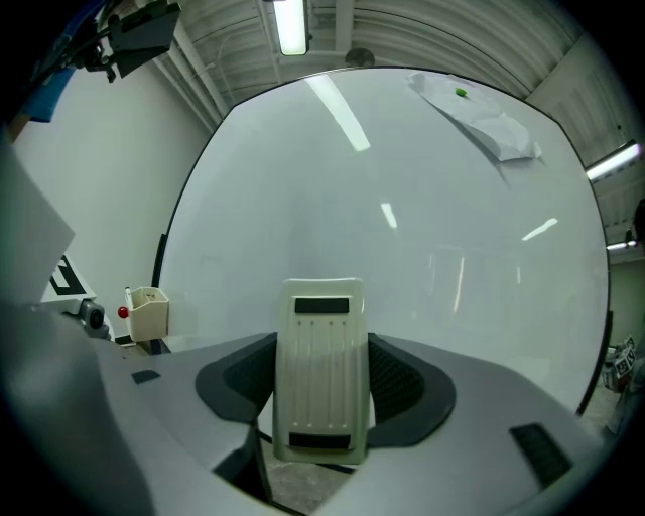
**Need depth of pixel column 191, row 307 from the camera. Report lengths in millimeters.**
328

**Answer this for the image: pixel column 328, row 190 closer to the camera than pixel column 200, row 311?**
Yes

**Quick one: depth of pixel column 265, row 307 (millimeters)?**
257

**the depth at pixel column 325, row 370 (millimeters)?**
80

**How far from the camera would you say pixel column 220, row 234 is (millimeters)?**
323

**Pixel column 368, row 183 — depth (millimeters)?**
233

